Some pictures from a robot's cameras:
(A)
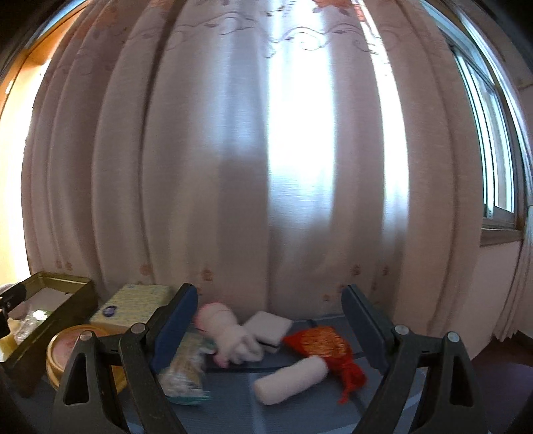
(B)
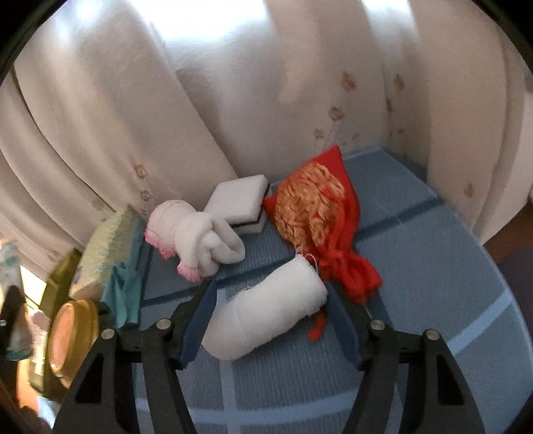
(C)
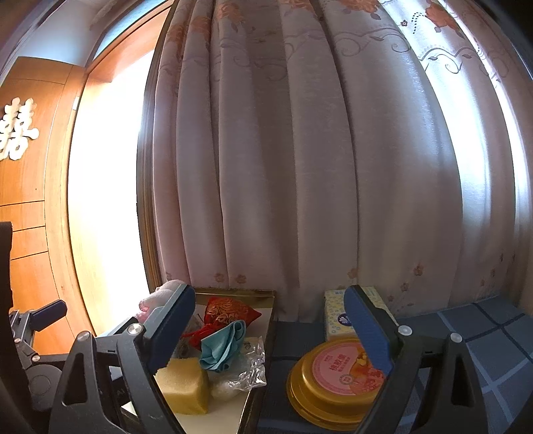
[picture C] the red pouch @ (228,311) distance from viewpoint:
9.8 in
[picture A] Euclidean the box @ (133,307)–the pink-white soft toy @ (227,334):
5.2 in
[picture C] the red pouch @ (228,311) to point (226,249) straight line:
4.2 in
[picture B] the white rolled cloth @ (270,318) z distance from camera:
4.0 in
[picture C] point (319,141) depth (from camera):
10.5 in
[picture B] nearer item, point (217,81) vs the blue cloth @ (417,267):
The blue cloth @ (417,267)
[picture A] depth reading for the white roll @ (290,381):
6.3 in
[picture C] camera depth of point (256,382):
5.1 in
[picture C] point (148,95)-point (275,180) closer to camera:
Point (275,180)
